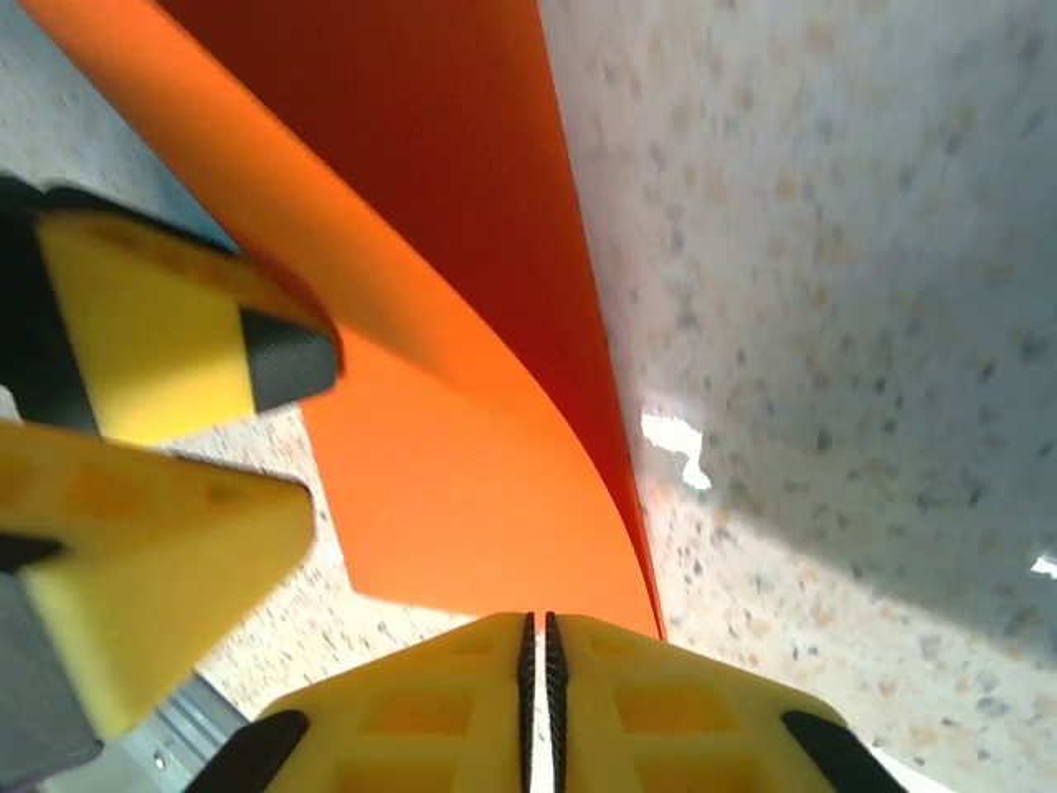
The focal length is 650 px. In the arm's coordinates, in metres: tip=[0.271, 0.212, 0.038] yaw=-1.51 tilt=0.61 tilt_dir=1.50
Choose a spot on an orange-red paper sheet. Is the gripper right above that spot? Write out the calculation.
Orange-red paper sheet: pixel (468, 436)
Going straight down, the gripper lands at: (637, 541)
Error right in the image ≈ -0.040 m
Error up in the image ≈ 0.009 m
Image right, in the arm's axes = (cos(yaw), sin(yaw)) = (cos(-1.51), sin(-1.51)) = (0.061, -0.998)
Image up, in the arm's axes = (-sin(yaw), cos(yaw)) = (0.998, 0.061)
Move = error right · image right + error up · image up = -0.040 · (0.061, -0.998) + 0.009 · (0.998, 0.061) = (0.007, 0.040) m
New position = tip + move = (0.271, 0.212) + (0.007, 0.040) = (0.278, 0.252) m
Distance to move = √(0.007² + 0.040²) = 0.041 m
Lined up (within 0.02 m)? 0.041 ≥ 0.02, so no
